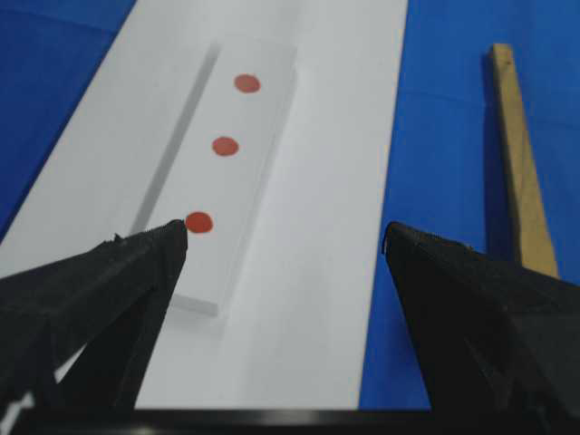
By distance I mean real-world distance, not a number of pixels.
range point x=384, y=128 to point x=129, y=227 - 20 centimeters
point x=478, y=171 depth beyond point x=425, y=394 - 10 centimeters
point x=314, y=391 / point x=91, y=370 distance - 21 centimeters
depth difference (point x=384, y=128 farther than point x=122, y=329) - 29 centimeters
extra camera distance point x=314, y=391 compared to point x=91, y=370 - 19 centimeters
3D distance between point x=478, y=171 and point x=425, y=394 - 18 centimeters
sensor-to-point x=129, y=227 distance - 36 centimeters
